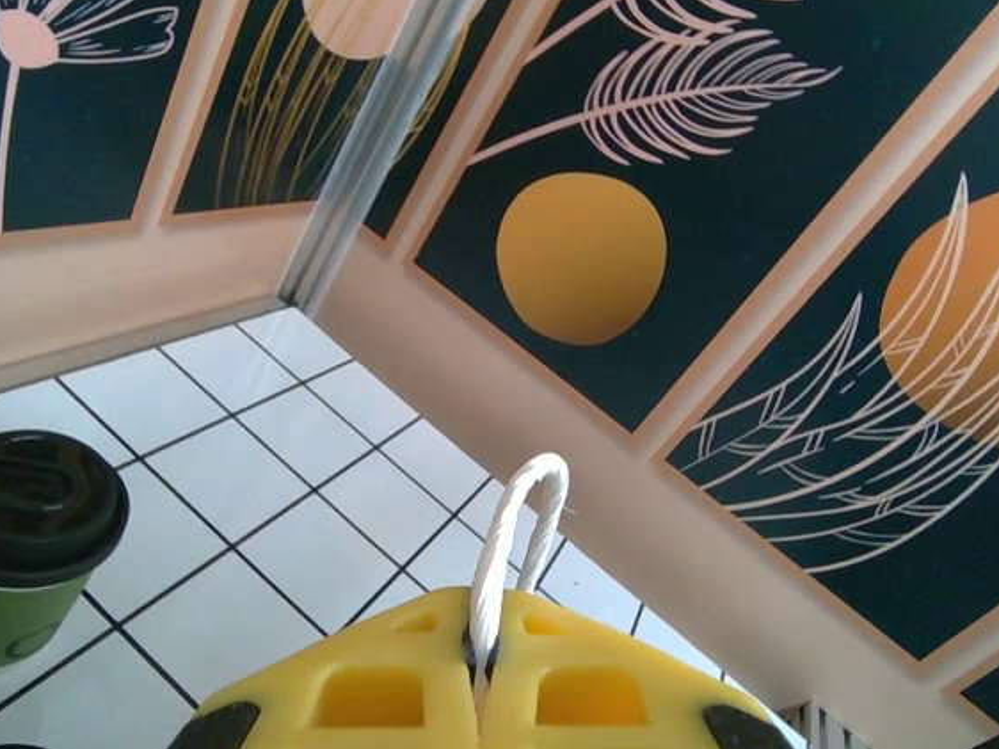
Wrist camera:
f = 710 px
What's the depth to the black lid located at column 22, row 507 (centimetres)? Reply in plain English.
It's about 32.0 cm away.

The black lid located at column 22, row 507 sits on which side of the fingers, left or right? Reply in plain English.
It's left for the black lid located at column 22, row 507.

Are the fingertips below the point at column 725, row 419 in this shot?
Yes.

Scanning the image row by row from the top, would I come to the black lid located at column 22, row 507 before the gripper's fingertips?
Yes.

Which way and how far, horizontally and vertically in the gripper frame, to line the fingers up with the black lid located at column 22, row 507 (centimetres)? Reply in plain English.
Go 20.9 cm left and 12.7 cm down.

